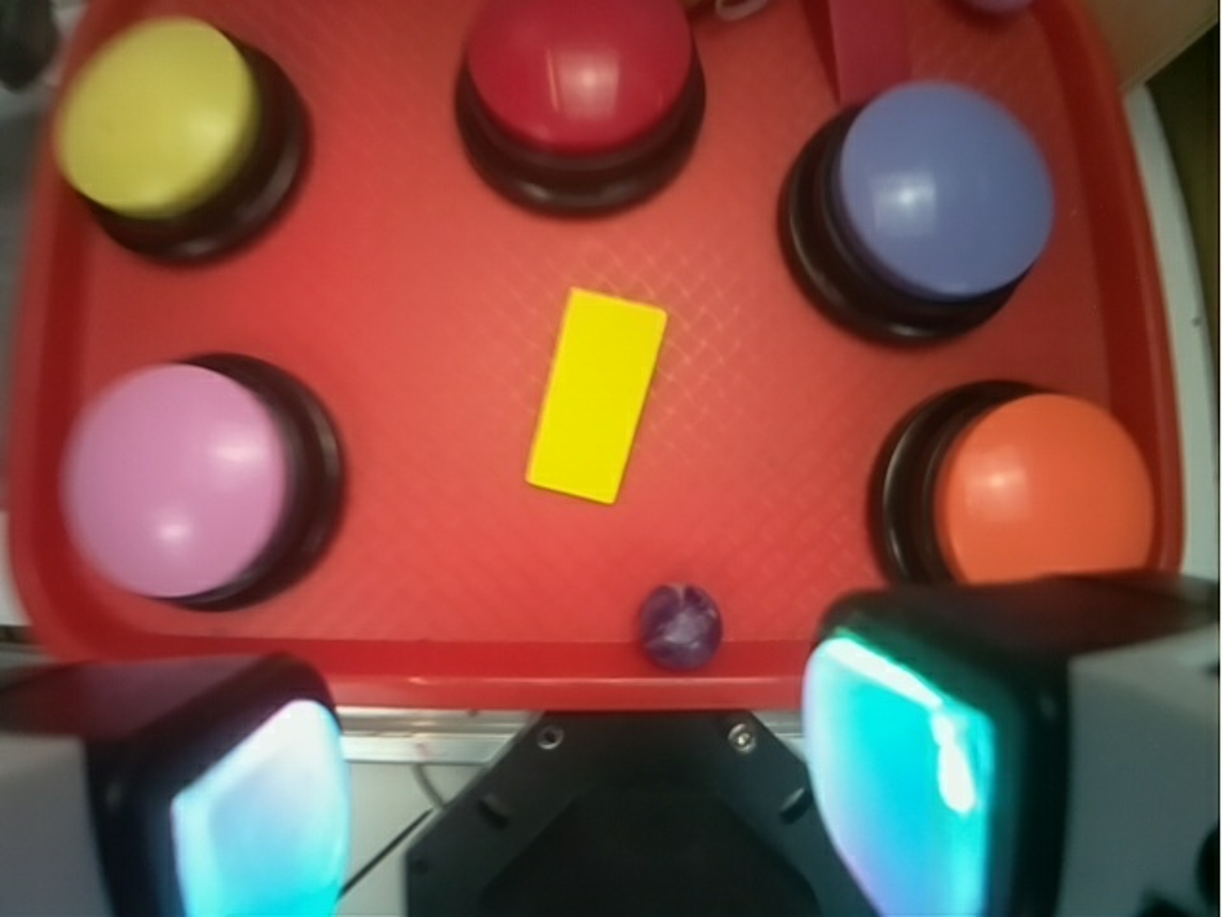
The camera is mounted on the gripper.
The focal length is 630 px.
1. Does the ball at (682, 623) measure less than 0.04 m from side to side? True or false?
true
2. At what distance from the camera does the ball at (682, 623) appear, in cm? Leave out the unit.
18.5
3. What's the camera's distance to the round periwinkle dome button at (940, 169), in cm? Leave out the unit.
18.2
